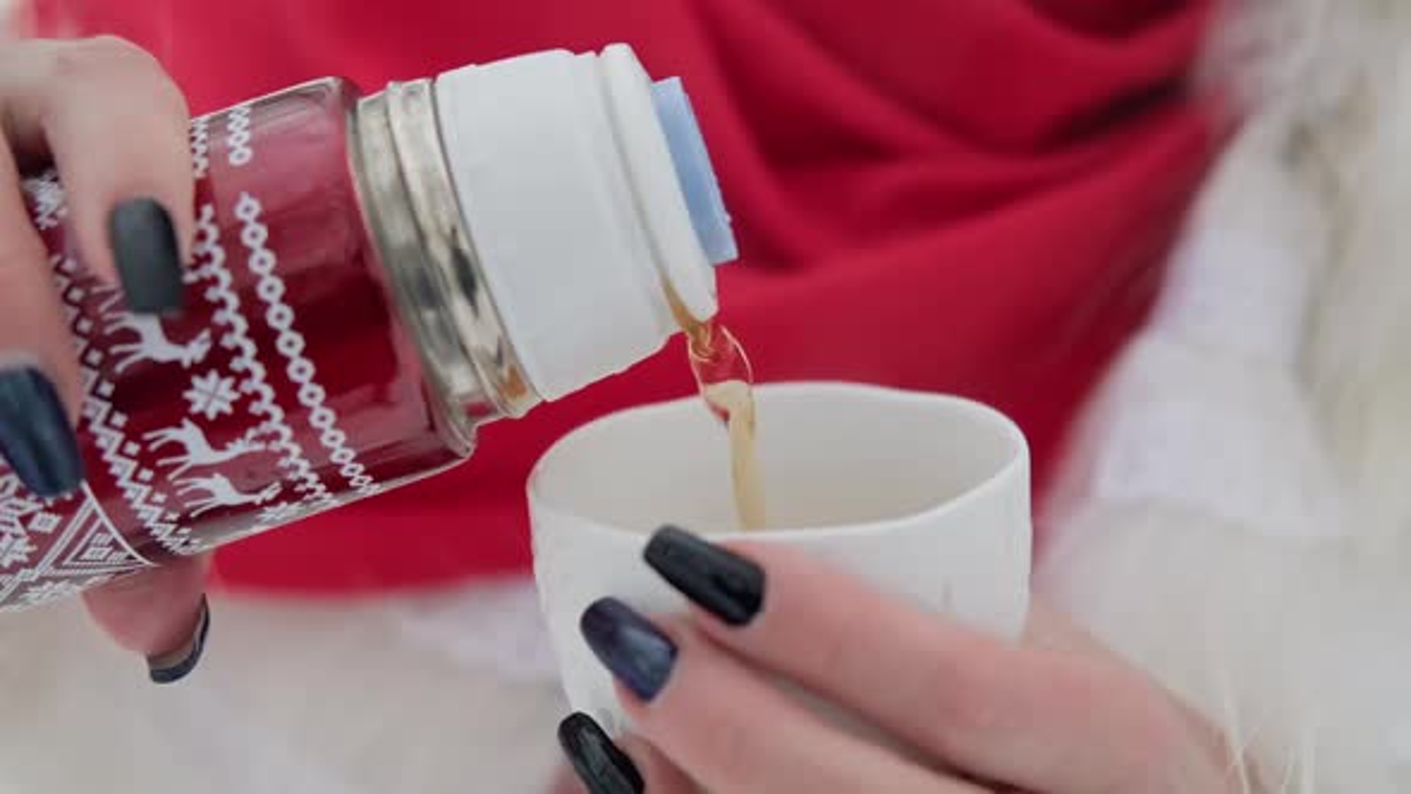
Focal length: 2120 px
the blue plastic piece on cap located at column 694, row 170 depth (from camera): 11.2 inches.
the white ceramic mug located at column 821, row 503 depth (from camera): 13.5 inches.
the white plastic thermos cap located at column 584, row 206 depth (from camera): 10.8 inches.
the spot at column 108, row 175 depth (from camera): 10.8 inches.
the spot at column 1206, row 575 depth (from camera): 14.6 inches.
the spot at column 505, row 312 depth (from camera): 10.9 inches.
